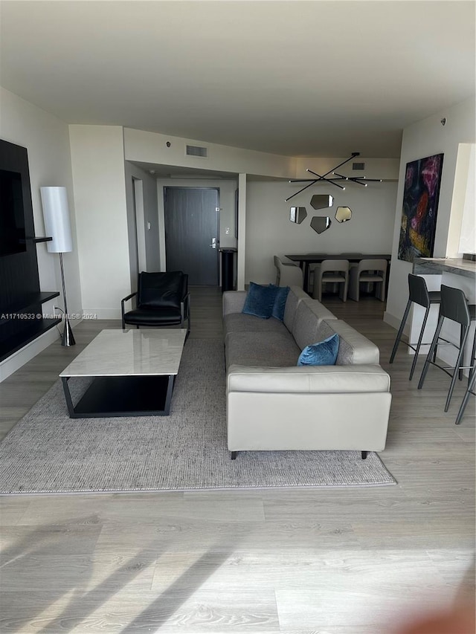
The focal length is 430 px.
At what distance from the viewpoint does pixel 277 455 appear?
2713 millimetres

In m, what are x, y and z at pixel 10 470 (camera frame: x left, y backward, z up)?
(1.33, -2.51, -0.90)

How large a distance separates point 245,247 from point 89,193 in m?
3.59

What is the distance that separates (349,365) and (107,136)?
4584 mm

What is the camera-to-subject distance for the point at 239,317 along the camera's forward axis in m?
4.50

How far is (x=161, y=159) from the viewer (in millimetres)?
6043

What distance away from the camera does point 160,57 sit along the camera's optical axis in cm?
301

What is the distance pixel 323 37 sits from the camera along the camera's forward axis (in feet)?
8.60

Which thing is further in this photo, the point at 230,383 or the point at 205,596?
the point at 230,383

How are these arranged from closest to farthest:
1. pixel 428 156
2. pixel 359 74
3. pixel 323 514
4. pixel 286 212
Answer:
pixel 323 514, pixel 359 74, pixel 428 156, pixel 286 212

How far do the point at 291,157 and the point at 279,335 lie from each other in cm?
528

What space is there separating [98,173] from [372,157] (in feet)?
16.4

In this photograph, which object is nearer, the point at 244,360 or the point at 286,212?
the point at 244,360

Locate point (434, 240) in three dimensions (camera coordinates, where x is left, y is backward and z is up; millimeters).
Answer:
(-2149, -4684, 837)

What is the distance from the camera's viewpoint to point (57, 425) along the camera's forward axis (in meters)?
3.03

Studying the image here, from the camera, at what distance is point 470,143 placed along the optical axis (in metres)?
4.14

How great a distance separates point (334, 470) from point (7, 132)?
157 inches

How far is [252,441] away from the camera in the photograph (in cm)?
253

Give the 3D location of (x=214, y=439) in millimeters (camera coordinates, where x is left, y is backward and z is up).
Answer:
(157, -2881, -825)

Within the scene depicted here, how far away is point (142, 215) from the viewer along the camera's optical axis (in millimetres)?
7109

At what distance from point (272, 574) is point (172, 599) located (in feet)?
1.42

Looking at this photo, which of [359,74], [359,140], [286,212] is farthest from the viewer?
[286,212]

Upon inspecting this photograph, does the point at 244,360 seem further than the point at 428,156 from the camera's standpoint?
No
